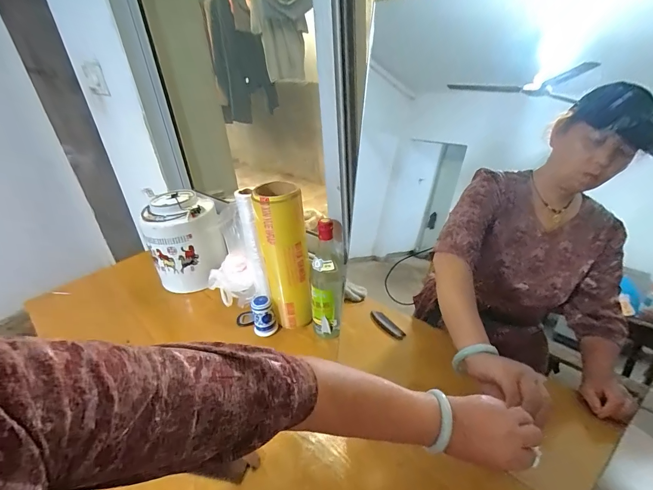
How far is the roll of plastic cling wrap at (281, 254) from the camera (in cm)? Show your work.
Edges: (274, 181), (295, 328)
True size ~ 30.6 cm
Size in the image = sqrt((295 - 274)**2 + (328 - 181)**2) = 148 px
Focal length ~ 330 px
Depth = focal length * true size / size in the image = 330 * 30.6 / 148 = 68.2 cm
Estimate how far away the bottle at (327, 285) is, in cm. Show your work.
Edges: (327, 218), (327, 337)
True size ~ 23.7 cm
Size in the image = 337 - 218 = 119 px
Depth = focal length * true size / size in the image = 330 * 23.7 / 119 = 65.7 cm
